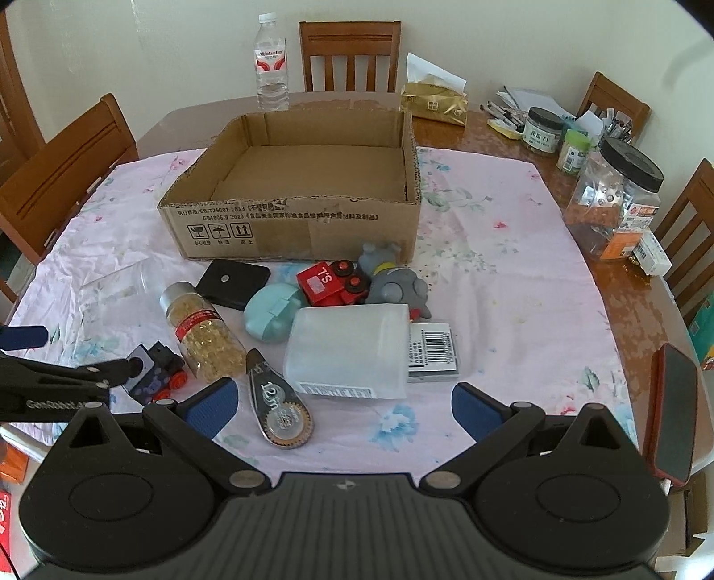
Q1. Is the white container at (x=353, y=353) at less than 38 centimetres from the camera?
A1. Yep.

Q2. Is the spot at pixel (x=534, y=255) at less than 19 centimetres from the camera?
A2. Nope.

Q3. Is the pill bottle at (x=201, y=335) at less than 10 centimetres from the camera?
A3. Nope.

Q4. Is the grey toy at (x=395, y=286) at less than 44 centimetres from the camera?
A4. Yep.

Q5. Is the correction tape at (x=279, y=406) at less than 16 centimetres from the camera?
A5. Nope.

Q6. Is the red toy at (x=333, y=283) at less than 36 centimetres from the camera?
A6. Yep.

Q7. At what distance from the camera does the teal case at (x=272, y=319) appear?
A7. 26.9 centimetres.

